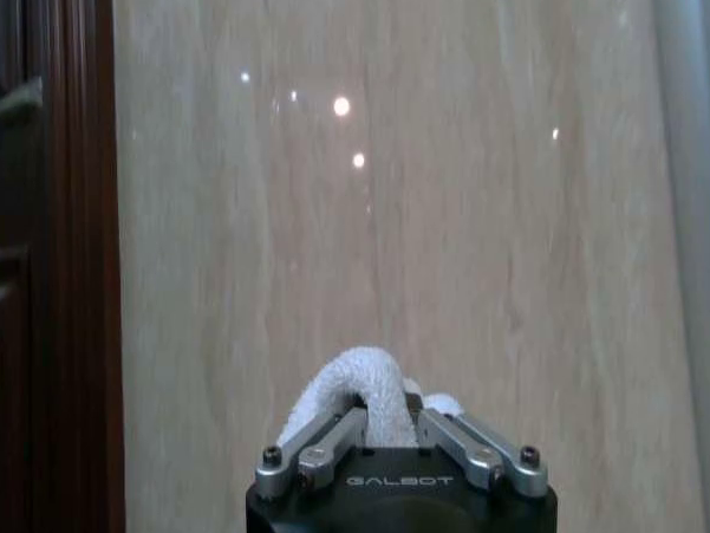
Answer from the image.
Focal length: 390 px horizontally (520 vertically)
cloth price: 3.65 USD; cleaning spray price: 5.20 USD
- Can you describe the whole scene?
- A black and silver gripper at the bottom holds a white, fluffy cloth in front of a glossy beige surface with a streaky, stone-like pattern. Several bright spots of light reflect off the surface. Dark reddish-brown paneling runs down the left side, and a pale grey-blue strip runs down the right.
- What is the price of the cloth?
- 3.65 USD
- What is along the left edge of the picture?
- It is dark reddish-brown paneling or trim that looks like wood.
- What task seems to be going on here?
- The robot seems to be wiping or getting ready to wipe a smooth, shiny surface with a cloth.
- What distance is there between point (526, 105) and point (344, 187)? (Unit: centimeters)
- 17.0 centimetres
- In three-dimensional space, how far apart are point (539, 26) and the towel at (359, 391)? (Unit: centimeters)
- 31.2 centimetres
